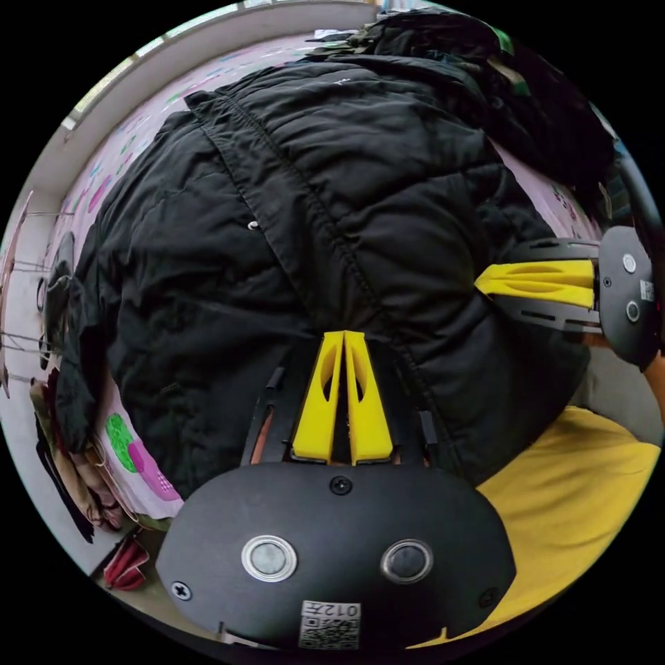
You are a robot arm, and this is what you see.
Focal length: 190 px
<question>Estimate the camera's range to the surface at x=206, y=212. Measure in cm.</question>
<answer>14.1 centimeters</answer>
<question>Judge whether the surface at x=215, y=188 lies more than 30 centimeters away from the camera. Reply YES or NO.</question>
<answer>NO</answer>
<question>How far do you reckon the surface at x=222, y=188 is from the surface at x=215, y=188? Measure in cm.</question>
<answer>1.0 centimeters</answer>
